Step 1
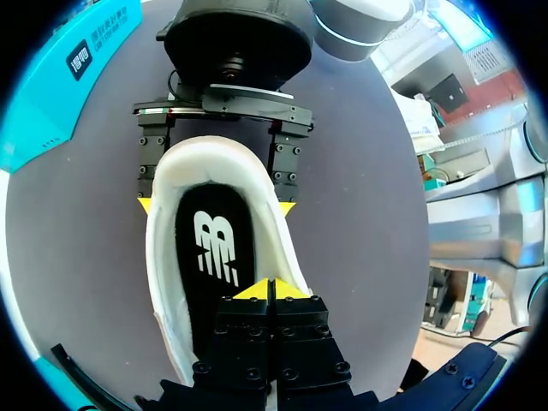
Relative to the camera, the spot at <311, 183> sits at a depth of 20.5 centimetres.
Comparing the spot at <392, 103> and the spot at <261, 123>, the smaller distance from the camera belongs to the spot at <261, 123>.
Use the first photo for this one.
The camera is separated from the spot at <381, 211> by 23.9 centimetres.
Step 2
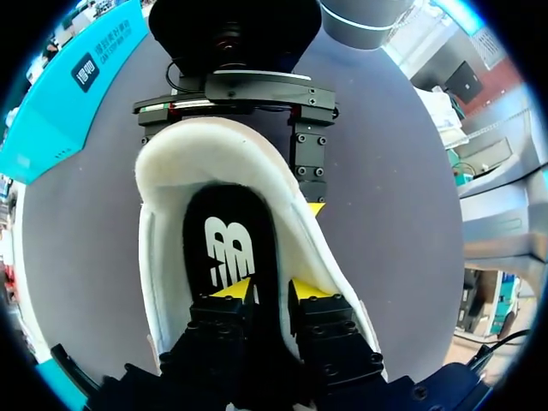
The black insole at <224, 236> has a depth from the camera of 10.9 centimetres.
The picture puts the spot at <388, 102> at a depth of 22.1 centimetres.
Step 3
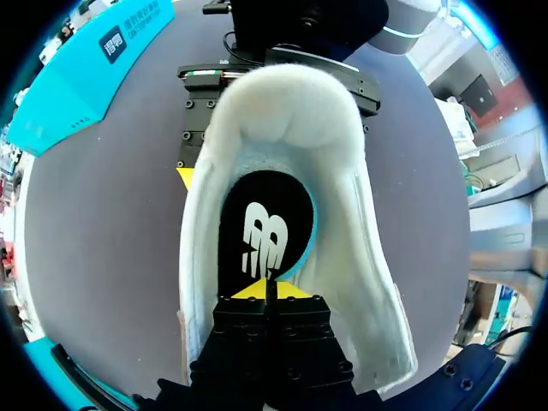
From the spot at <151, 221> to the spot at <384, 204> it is 23.3 centimetres.
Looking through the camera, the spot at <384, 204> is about 16.9 centimetres away.
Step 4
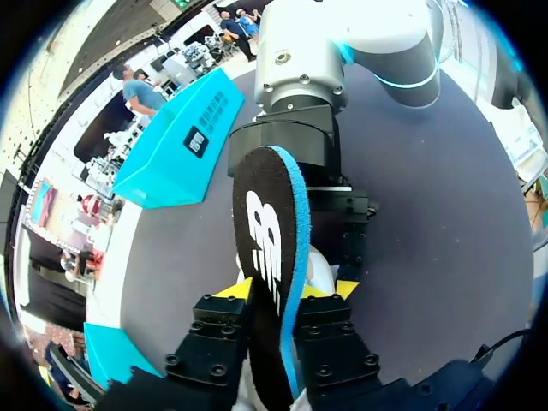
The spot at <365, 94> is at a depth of 28.7 centimetres.
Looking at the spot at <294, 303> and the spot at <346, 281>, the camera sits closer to the spot at <294, 303>.
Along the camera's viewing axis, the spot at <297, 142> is 9.1 centimetres out.
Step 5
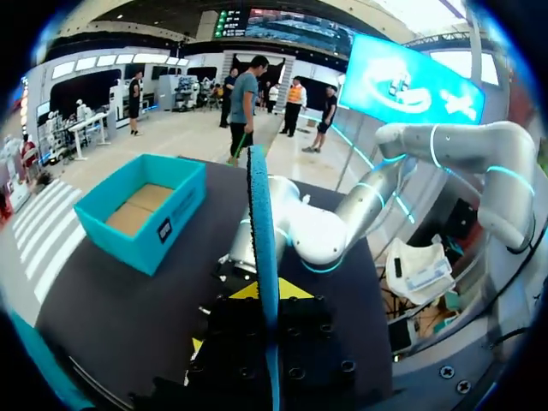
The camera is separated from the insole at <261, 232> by 7.8 centimetres.
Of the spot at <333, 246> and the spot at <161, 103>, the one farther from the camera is the spot at <161, 103>.
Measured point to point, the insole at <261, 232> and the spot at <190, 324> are 36.5 centimetres apart.
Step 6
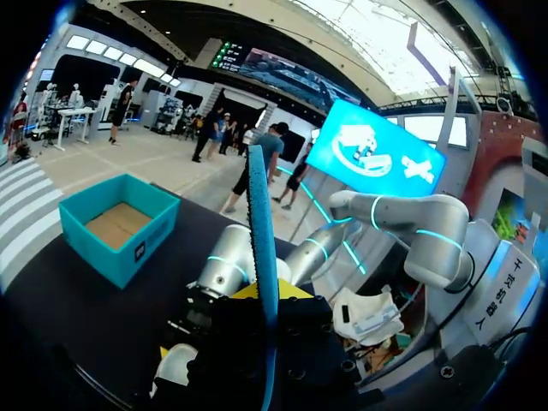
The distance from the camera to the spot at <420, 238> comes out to 26.7 centimetres.
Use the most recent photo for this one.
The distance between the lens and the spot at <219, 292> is 33.5 centimetres.
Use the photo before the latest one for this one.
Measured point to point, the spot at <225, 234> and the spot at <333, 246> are 34.4 centimetres apart.
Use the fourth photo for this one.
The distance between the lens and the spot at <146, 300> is 31.1 centimetres.
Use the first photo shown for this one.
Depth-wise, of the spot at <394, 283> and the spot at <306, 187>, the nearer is the spot at <306, 187>.
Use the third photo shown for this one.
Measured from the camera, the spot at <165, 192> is 14.2 centimetres away.
